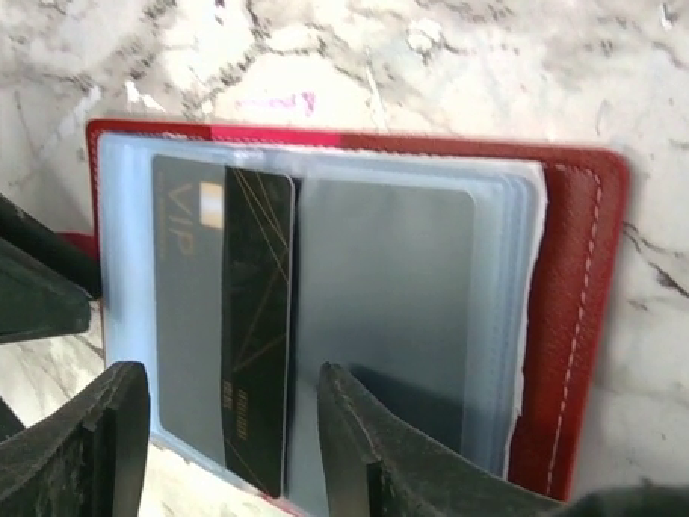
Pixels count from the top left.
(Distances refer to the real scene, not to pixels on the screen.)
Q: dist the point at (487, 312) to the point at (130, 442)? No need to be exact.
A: about 0.07 meters
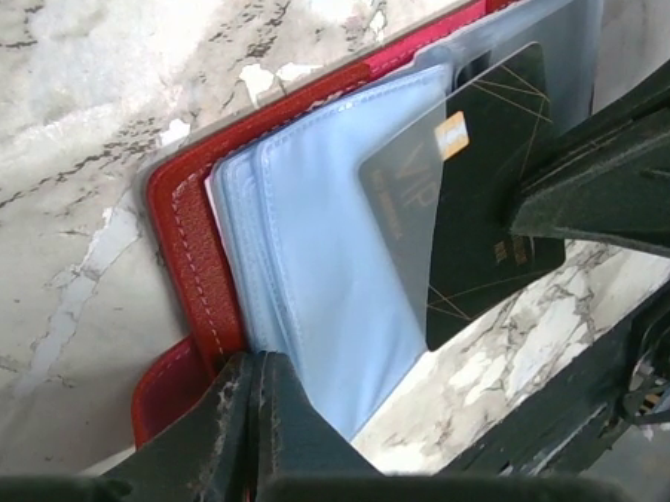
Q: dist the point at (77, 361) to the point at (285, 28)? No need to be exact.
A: about 0.08 meters
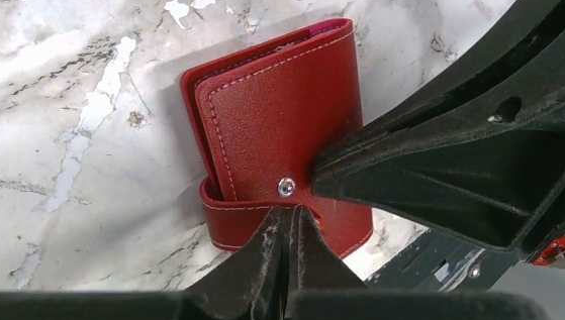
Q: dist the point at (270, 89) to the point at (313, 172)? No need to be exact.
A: about 0.04 meters
